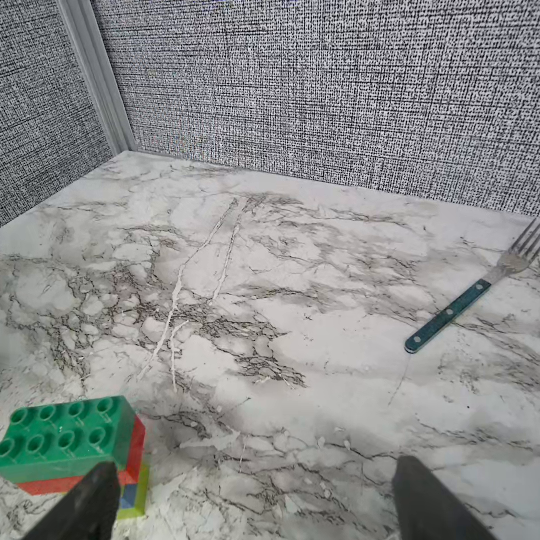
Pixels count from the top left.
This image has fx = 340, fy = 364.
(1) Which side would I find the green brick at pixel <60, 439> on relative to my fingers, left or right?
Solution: left
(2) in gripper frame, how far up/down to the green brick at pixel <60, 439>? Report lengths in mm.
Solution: down 55 mm
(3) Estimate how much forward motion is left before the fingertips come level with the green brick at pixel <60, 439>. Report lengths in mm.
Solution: 62 mm
